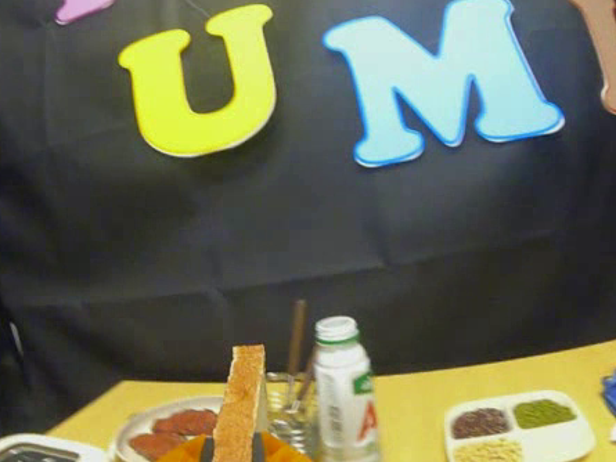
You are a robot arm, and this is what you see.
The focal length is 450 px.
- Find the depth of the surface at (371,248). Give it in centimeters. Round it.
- 72 centimeters
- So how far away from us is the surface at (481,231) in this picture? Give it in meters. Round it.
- 0.69 meters
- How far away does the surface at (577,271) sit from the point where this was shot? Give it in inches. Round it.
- 26 inches
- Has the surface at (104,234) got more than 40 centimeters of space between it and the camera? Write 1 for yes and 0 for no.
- 1
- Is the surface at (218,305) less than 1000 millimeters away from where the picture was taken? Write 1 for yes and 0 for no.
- 1
